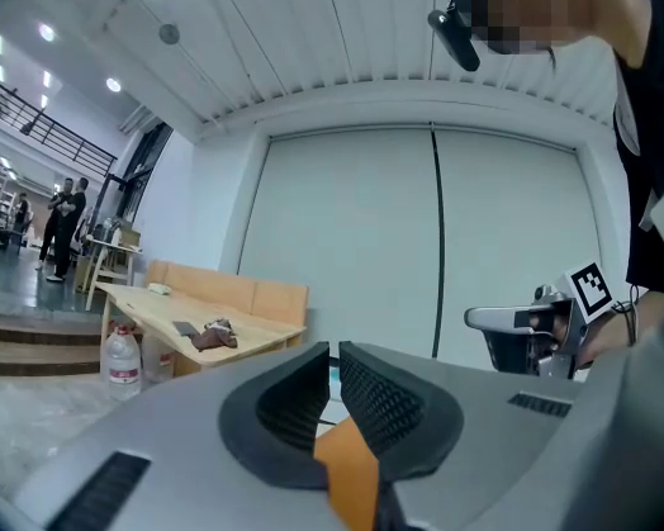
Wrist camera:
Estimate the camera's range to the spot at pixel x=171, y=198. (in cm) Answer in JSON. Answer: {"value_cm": 199.2}
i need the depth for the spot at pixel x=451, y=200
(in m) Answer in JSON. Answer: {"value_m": 1.329}
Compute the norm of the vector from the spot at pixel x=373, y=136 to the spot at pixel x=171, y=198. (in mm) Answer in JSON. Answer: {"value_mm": 2555}
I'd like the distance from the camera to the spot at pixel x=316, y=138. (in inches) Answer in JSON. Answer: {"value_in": 69.4}
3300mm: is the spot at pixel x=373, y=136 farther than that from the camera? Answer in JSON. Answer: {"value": false}
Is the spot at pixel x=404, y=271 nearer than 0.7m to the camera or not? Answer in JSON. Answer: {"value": false}
